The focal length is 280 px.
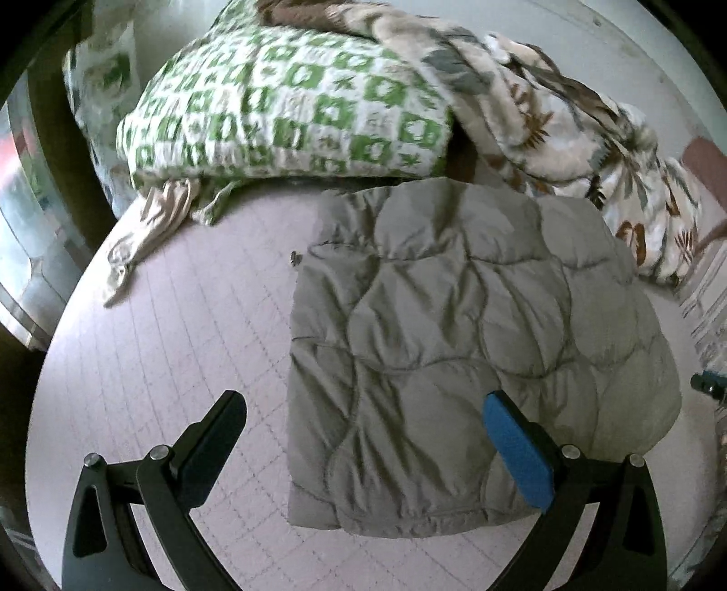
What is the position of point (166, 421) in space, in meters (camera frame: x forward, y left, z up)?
(0.198, 0.182, -0.102)

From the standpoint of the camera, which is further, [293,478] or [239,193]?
[239,193]

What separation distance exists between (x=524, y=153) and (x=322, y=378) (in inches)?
15.54

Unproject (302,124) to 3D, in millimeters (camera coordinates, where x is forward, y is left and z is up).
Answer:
(254, 66, 207)

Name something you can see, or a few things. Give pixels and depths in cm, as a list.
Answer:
- pale pinkish sheet (173, 346): 24.2 cm
- beige cloth strip (150, 227): 29.8 cm
- quilted jacket (455, 355): 17.3 cm

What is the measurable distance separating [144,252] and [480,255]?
0.415 m

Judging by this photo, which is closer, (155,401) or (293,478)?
(293,478)

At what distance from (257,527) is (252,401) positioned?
11.2cm

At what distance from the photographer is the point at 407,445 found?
15.3 centimetres

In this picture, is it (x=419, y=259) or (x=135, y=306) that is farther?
(x=135, y=306)

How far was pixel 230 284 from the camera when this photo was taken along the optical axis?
0.291 m

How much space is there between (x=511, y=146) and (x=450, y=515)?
411 millimetres

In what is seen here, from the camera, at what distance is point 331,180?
40.0 centimetres

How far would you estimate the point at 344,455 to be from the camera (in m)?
0.150

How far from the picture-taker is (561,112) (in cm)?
29.3

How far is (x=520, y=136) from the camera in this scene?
0.284 metres

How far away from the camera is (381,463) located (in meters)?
0.146

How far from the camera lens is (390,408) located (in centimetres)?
16.7
